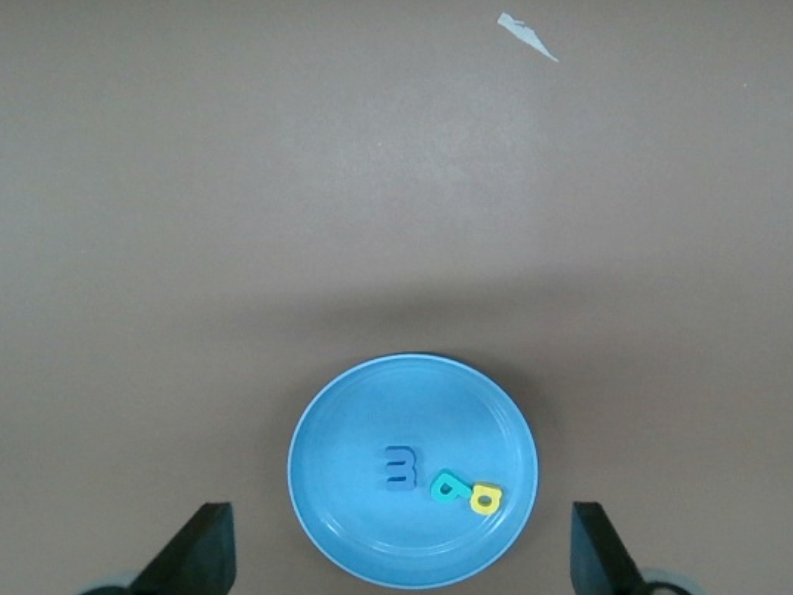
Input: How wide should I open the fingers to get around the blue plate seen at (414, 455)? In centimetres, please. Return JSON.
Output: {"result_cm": 19.6}
